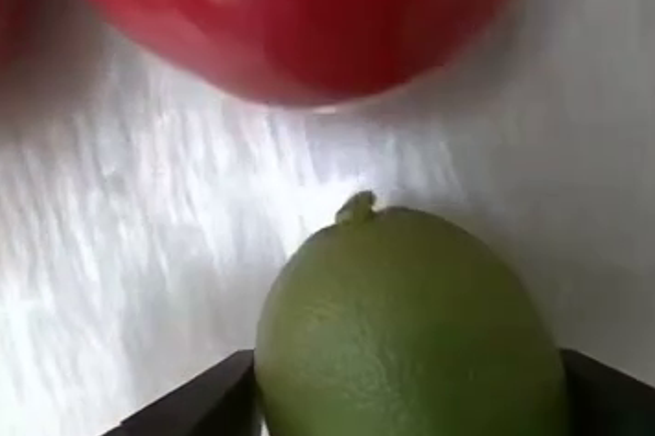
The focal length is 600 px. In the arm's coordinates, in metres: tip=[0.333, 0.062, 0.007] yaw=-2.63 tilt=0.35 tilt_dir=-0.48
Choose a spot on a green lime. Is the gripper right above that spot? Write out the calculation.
Green lime: pixel (411, 390)
Spot straight below the gripper: (403, 379)
Offset right in the picture ~ 0.005 m
Offset up in the picture ~ 0.004 m
Picture right, in the arm's axes = (cos(yaw), sin(yaw)) = (cos(-2.63), sin(-2.63)) = (-0.872, -0.490)
Picture up, in the arm's axes = (-sin(yaw), cos(yaw)) = (0.490, -0.872)
Move = offset right * picture right + offset up * picture up = 0.005 * (-0.872, -0.490) + 0.004 * (0.490, -0.872) = (-0.002, -0.006) m
New position = tip + move = (0.333, 0.062) + (-0.002, -0.006) = (0.331, 0.056) m
Distance to move = sqrt((-0.002)**2 + (-0.006)**2) = 0.006 m
Lined up (within 0.02 m)? 0.006 < 0.02, so yes
